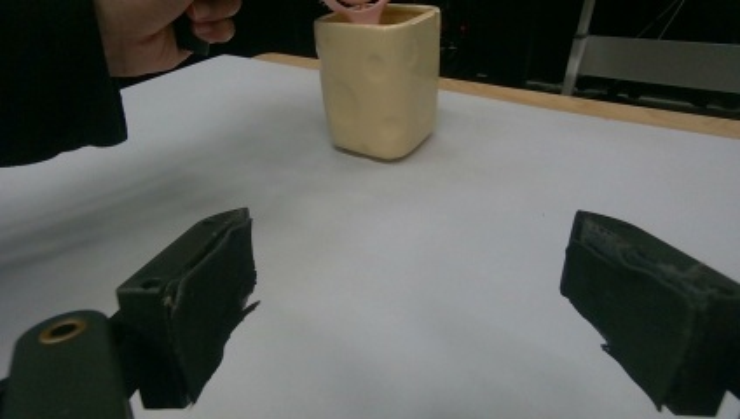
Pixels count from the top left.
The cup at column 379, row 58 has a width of 10 cm.
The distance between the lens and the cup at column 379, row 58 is 27 cm.
